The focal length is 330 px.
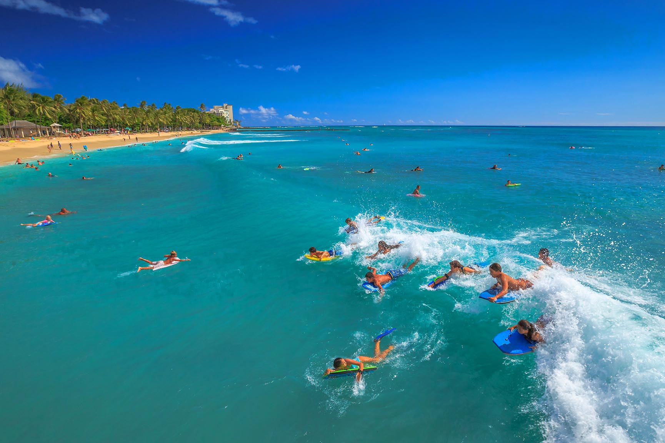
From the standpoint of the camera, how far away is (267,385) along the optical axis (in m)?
7.54

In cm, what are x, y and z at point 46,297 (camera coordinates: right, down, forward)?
(-986, 261, 1123)

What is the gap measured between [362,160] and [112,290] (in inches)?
1749

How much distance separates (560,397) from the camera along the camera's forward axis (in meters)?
6.91

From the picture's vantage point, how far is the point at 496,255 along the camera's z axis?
13891mm

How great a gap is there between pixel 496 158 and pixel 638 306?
48.9 m

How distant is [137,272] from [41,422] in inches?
275

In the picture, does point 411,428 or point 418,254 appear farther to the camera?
point 418,254

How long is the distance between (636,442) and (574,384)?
1421mm

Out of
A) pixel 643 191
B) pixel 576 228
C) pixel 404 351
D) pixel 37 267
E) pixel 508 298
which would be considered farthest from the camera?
pixel 643 191

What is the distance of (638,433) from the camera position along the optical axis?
19.2 ft

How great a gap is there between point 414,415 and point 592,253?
40.2 feet

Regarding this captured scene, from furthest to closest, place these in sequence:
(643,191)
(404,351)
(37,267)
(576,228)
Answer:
(643,191) → (576,228) → (37,267) → (404,351)

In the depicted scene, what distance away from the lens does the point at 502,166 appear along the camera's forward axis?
42562 millimetres

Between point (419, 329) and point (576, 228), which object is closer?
point (419, 329)

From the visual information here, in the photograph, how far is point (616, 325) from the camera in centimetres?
830

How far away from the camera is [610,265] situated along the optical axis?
12805 mm

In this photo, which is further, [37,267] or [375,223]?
[375,223]

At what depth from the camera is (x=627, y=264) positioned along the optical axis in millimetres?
12836

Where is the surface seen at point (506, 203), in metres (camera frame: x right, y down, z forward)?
(12.31, -1.28, 23.02)

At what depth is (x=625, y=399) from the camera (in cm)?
646

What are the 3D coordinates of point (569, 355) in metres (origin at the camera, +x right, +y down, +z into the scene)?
(5.59, 3.17, 7.70)

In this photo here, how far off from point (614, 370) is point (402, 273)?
6408 mm
